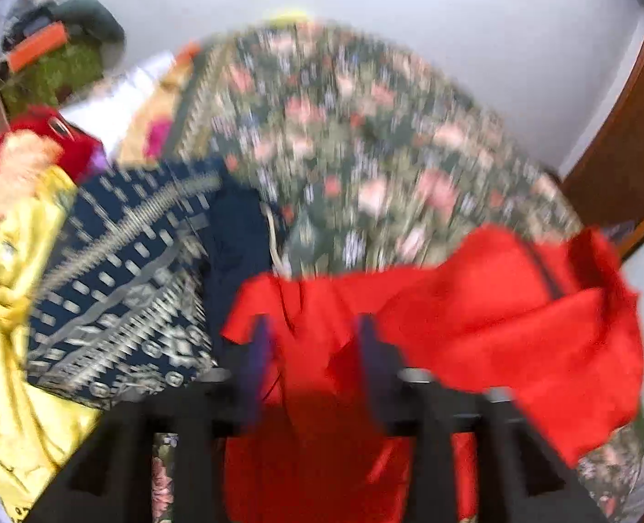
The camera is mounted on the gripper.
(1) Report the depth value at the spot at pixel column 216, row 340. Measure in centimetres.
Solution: 19.4 cm
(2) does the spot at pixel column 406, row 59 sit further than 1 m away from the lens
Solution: Nope
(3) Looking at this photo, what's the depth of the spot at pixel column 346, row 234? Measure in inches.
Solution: 10.2 in
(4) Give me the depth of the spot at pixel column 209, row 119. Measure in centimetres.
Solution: 34.7 cm
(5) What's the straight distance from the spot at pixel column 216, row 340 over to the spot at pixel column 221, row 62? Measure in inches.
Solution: 17.2 in
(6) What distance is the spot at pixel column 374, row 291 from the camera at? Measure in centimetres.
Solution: 21.1 cm
